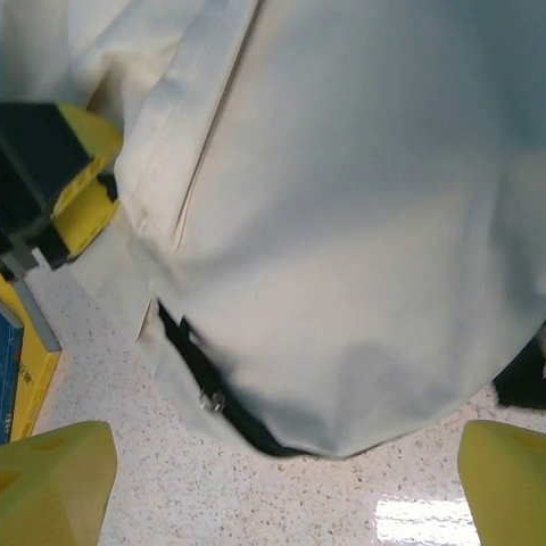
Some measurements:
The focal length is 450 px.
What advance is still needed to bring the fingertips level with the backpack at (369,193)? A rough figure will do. Roughly 11 cm.
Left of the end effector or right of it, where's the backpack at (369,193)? Right.
